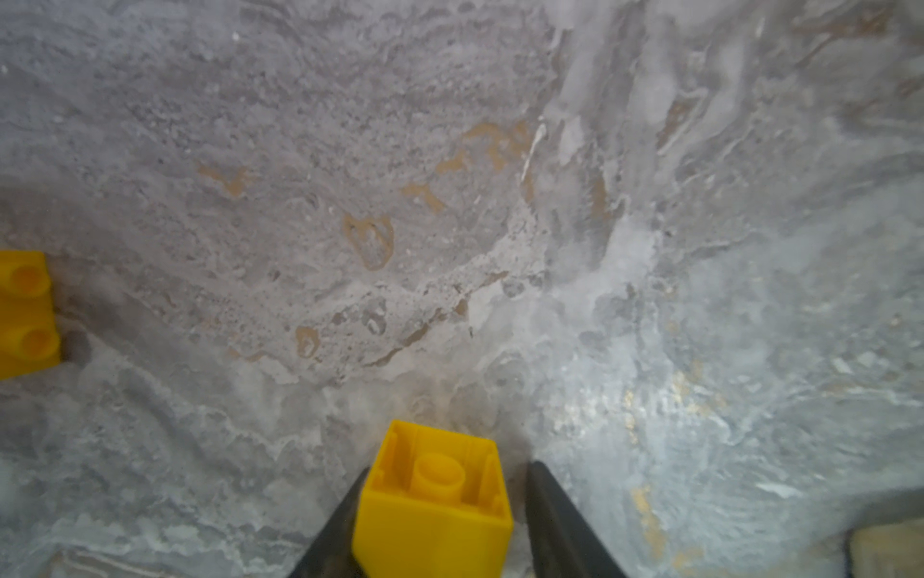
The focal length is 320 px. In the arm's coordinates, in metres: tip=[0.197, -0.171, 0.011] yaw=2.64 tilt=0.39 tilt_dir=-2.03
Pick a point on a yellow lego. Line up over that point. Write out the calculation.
Yellow lego: at (434, 520)
Where the gripper would land: (449, 486)
Error right in the image ≈ -0.003 m
Error up in the image ≈ 0.011 m, after correcting for the viewing angle (in raw pixels, the point is below the landing spot)
Image right, in the arm's axes = (cos(yaw), sin(yaw)) = (cos(2.64), sin(2.64)) = (-0.877, 0.481)
Image up, in the arm's axes = (-sin(yaw), cos(yaw)) = (-0.481, -0.877)
Move = error right * image right + error up * image up = -0.003 * (-0.877, 0.481) + 0.011 * (-0.481, -0.877) = (-0.003, -0.011) m
Target = tip + move = (0.197, -0.171) + (-0.003, -0.011) = (0.194, -0.182) m
Distance to move = sqrt((-0.003)^2 + (-0.011)^2) = 0.011 m
Lined up before the move (within 0.02 m)? 0.011 < 0.02, so yes
